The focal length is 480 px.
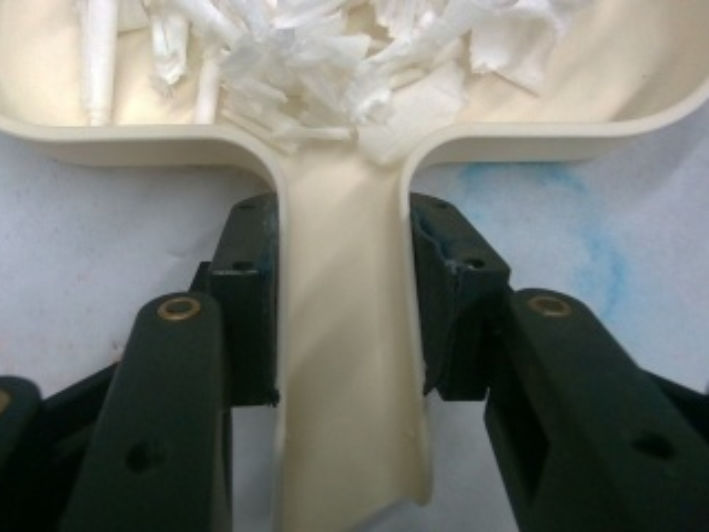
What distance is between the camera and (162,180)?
11.3cm

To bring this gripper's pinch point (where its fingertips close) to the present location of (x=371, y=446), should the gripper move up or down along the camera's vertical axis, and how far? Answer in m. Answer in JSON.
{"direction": "down", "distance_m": 0.041}

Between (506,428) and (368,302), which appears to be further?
(368,302)

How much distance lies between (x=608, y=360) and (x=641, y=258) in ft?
0.23

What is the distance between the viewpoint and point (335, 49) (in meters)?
0.10

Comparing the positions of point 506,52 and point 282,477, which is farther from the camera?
point 506,52

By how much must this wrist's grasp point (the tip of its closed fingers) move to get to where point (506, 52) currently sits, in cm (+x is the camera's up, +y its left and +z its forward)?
(4.3, -3.8, 0.1)

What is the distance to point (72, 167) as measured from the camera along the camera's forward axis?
111 millimetres

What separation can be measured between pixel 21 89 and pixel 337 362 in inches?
3.62

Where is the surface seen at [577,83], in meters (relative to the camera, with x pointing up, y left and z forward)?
(0.042, -0.051, 0.115)

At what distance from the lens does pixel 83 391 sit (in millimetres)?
63

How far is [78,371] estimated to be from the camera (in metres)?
0.10

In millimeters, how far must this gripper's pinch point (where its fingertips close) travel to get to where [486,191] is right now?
41

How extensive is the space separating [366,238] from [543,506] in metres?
0.06

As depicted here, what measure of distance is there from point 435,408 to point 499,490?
25 millimetres

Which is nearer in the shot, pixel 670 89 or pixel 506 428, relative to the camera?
pixel 506 428

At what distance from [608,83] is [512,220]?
37 millimetres

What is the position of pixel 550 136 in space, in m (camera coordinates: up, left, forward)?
(0.025, -0.038, 0.097)

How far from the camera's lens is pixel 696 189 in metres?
0.13

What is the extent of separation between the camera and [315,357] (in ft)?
0.33

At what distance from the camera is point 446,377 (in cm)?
8.0

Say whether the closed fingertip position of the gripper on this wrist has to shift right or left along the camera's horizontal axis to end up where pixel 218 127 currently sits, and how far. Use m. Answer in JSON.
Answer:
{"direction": "left", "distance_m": 0.020}

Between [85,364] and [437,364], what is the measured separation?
0.08 meters

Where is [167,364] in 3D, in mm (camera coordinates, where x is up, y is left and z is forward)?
(-12, 24, 58)

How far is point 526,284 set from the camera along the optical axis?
0.385 feet
